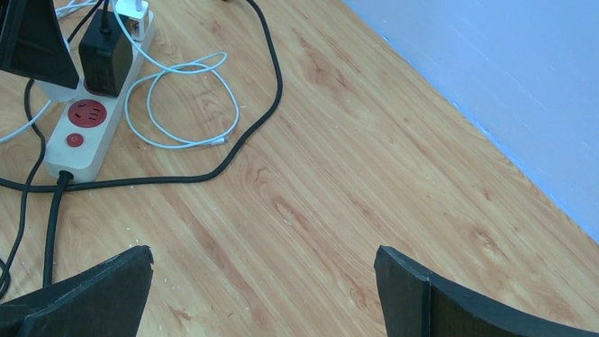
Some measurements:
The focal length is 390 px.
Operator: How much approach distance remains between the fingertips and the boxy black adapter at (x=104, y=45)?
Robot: Still 26.5 cm.
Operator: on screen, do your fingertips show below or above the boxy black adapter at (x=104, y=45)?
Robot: In the photo, the fingertips are below the boxy black adapter at (x=104, y=45).
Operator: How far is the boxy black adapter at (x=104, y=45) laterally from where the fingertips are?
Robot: Approximately 15.7 cm to the left.
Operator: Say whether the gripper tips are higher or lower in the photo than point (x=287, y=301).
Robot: In the photo, the gripper tips appear higher than point (x=287, y=301).
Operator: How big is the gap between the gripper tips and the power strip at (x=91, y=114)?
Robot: The power strip at (x=91, y=114) is 33.1 cm away.
